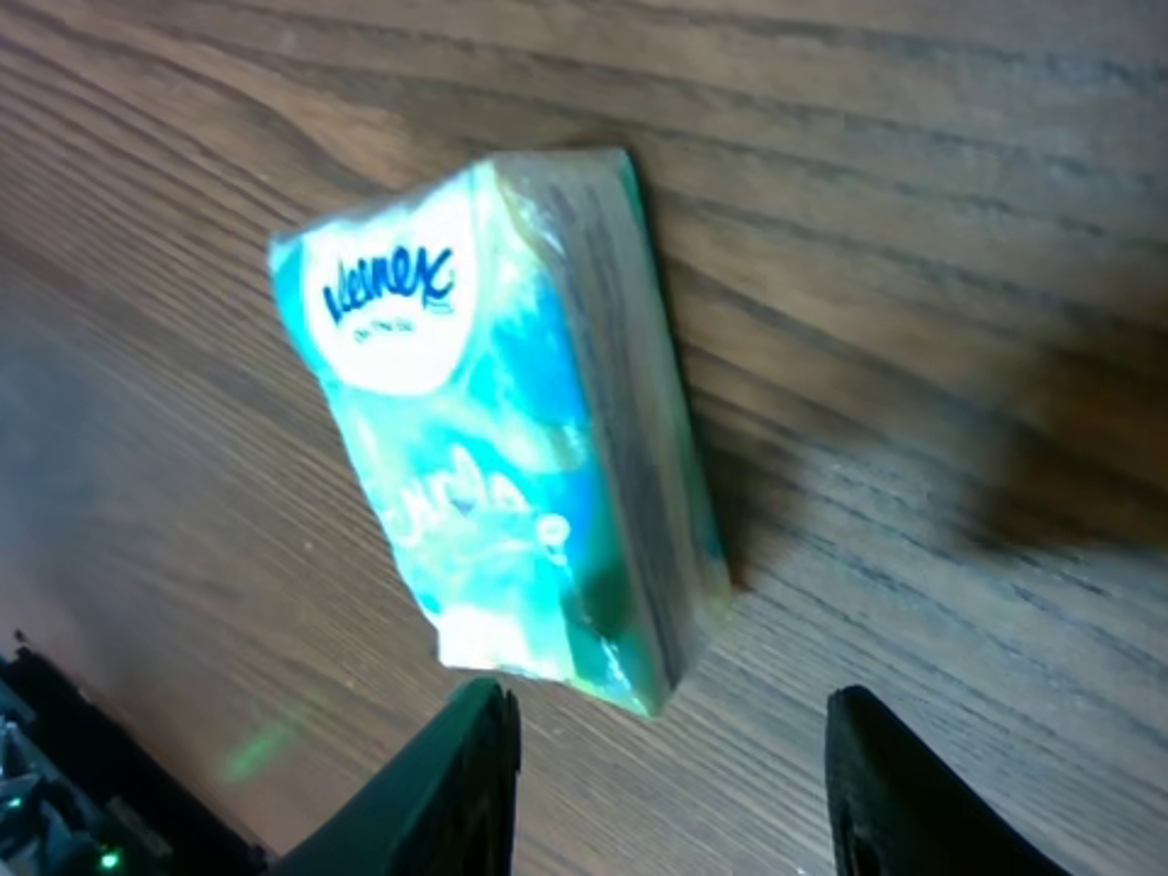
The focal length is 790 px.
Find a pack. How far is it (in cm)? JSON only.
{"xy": [504, 417], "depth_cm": 9.5}
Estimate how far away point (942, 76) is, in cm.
8.2
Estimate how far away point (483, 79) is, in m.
0.113
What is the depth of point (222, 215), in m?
0.161
